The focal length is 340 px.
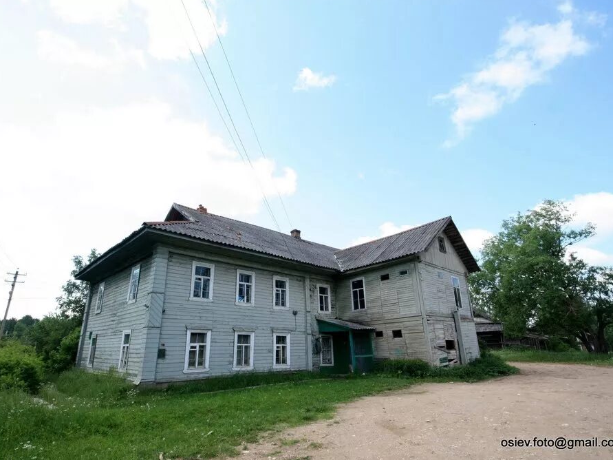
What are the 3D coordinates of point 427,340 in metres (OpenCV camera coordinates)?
(5.67, 5.23, 16.41)

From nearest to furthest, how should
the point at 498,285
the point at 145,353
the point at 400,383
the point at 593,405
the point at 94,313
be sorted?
1. the point at 593,405
2. the point at 145,353
3. the point at 400,383
4. the point at 94,313
5. the point at 498,285

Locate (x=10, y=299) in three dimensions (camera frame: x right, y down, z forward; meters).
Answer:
(-27.00, 6.35, 29.69)

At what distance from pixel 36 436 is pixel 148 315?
564cm

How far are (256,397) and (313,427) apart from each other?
3.72m

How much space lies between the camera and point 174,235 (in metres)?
12.3

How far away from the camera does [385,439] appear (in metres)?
6.19

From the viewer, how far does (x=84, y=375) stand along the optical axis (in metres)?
14.0

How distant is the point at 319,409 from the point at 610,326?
121 ft

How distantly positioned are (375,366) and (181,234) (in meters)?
11.5

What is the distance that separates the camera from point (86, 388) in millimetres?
11920

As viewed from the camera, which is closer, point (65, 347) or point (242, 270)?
point (242, 270)

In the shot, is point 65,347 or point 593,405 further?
point 65,347

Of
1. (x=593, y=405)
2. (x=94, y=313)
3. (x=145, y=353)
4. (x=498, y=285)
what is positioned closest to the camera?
(x=593, y=405)

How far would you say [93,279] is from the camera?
18953mm

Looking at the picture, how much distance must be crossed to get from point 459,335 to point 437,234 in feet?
18.1

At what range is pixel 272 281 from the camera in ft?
53.3

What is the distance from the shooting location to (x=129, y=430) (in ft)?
22.6

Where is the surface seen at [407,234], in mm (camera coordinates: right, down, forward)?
(6066, 297, 20981)

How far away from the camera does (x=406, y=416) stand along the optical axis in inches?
313

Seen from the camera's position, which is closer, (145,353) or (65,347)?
(145,353)

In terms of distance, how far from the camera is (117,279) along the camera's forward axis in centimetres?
1601

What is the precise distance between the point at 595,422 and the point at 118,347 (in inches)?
599
